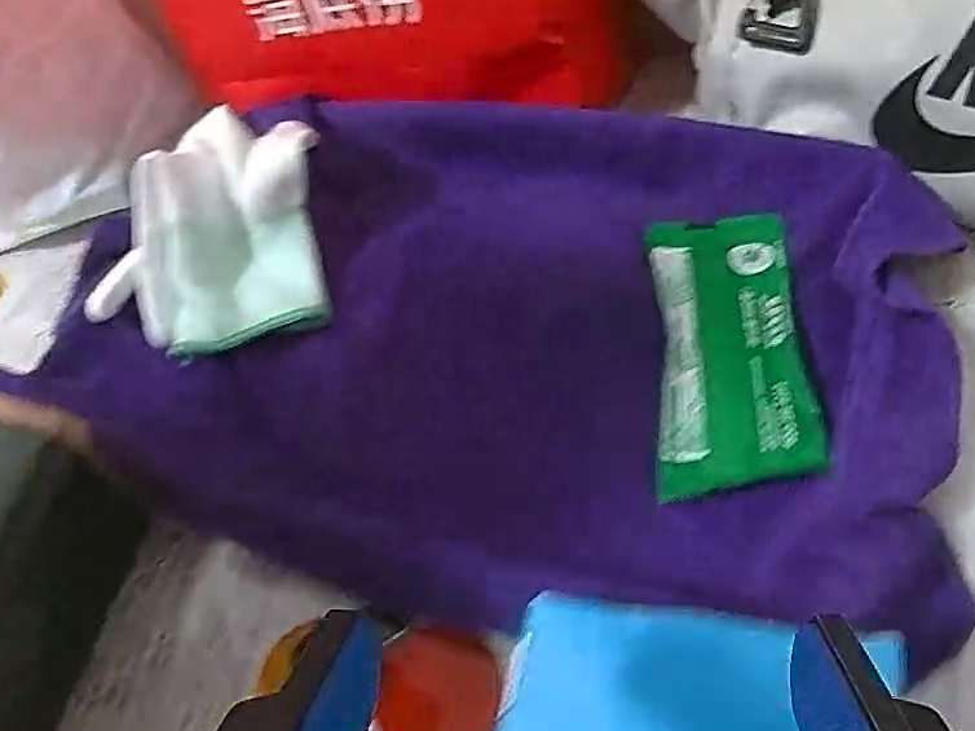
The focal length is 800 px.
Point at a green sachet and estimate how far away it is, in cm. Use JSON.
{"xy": [732, 371], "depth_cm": 27.3}
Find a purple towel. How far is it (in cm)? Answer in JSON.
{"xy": [506, 384], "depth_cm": 29.0}
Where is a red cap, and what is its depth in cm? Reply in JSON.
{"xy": [440, 694], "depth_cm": 23.1}
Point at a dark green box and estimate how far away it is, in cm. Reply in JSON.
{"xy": [1, 566], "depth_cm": 21.0}
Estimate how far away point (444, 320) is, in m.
0.31
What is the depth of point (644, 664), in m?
0.17
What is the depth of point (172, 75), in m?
0.39
